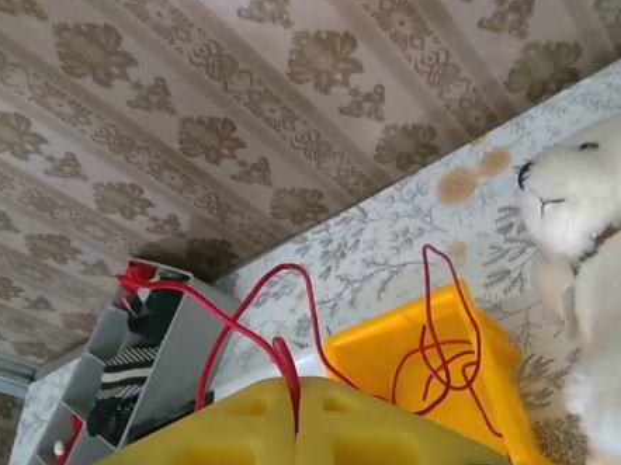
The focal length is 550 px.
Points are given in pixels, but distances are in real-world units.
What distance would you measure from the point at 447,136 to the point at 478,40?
0.111 m

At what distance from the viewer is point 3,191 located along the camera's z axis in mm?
578

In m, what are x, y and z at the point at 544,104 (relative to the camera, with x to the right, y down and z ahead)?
(0.211, -0.116, 0.495)

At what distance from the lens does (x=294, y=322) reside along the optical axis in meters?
0.576

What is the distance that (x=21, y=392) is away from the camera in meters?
0.931

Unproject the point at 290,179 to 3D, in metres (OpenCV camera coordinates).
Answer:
(-0.022, -0.057, 0.584)

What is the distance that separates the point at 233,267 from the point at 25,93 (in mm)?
334

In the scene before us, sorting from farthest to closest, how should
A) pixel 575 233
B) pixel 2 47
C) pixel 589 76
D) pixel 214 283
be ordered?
1. pixel 214 283
2. pixel 589 76
3. pixel 2 47
4. pixel 575 233

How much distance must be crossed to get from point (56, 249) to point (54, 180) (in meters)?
0.133

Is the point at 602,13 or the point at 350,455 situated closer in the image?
the point at 350,455

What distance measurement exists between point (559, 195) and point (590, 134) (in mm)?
53

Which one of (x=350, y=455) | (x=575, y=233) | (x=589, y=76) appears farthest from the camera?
(x=589, y=76)

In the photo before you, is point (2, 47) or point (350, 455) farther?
point (2, 47)

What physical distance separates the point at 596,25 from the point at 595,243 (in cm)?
22.0

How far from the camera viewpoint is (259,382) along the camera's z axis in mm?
89

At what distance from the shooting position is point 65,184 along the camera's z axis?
0.573 m

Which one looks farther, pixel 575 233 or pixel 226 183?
pixel 226 183

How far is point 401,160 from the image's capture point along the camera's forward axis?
569mm

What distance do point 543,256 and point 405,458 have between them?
0.357m

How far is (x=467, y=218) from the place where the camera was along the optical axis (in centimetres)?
49.5

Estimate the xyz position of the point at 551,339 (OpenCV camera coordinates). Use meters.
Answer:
(0.173, 0.076, 0.406)

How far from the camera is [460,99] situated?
1.659ft

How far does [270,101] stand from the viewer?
1.630 ft
